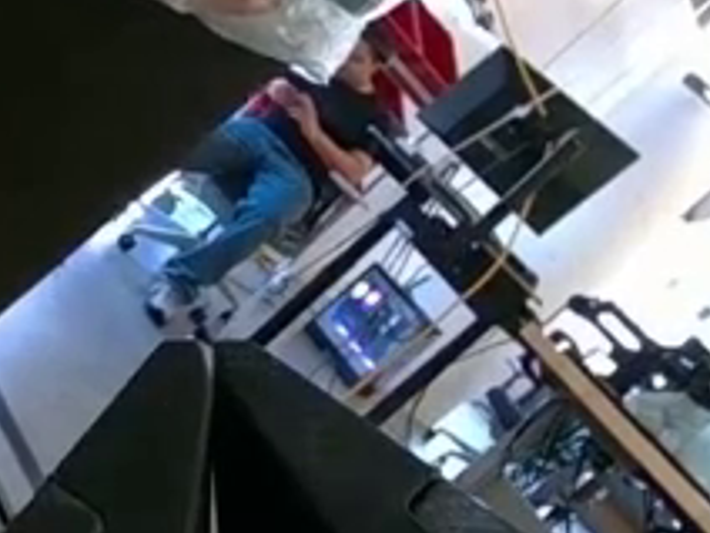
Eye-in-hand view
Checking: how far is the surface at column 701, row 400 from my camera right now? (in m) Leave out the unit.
3.049

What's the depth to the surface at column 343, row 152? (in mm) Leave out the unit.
3844

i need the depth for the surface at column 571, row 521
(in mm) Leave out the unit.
3318

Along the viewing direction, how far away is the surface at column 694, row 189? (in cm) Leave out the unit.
426.2

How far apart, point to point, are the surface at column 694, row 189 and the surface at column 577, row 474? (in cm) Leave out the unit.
140.8

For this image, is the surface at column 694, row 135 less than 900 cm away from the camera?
yes

